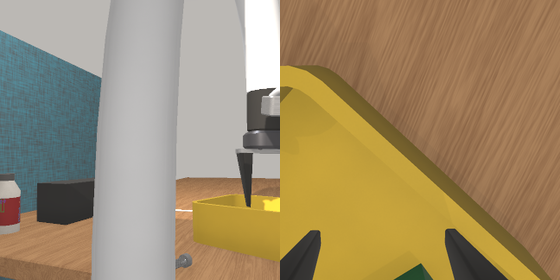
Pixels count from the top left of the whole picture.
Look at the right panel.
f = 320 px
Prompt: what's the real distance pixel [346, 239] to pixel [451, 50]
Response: 12.7 cm

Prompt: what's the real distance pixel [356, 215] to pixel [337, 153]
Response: 4.0 cm

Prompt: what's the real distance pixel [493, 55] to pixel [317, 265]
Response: 16.2 cm

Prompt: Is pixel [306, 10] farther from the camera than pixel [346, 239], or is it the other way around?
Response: pixel [346, 239]

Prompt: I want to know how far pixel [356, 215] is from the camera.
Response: 18.9 cm

